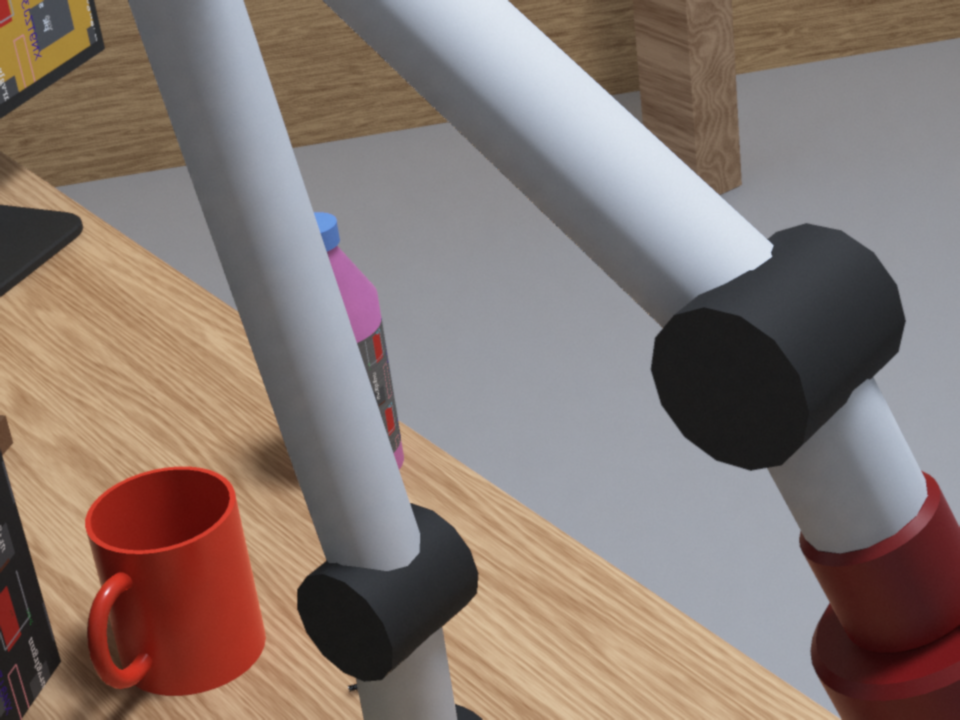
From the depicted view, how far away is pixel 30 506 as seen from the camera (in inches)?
49.16

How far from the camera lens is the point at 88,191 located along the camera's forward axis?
374.2 cm

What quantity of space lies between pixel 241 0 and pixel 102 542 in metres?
0.35

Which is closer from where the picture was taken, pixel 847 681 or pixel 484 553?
pixel 847 681

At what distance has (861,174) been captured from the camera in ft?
11.21

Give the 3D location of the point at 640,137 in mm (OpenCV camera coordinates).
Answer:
(53, -74, 648)

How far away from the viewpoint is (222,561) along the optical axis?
104.1 cm

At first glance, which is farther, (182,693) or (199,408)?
(199,408)

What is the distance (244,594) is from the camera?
1.06m

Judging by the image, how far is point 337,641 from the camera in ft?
2.95

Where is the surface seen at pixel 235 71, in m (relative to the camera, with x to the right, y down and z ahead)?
(-0.099, -0.117, 0.796)

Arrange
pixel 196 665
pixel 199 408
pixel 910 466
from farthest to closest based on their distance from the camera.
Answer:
pixel 199 408 > pixel 196 665 > pixel 910 466

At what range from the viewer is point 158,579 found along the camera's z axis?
102.7 cm

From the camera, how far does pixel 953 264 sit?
122.08 inches

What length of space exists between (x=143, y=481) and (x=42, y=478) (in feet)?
0.70

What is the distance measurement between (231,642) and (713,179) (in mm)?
2425

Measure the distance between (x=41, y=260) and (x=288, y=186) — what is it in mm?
773

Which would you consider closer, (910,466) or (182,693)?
(910,466)

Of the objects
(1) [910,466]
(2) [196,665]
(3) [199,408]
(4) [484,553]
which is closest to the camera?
(1) [910,466]

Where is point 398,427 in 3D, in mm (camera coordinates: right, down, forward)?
(-51, 42, 1231)

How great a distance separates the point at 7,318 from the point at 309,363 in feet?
2.29

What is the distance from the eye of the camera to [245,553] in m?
1.07

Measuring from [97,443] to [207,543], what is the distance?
0.989ft
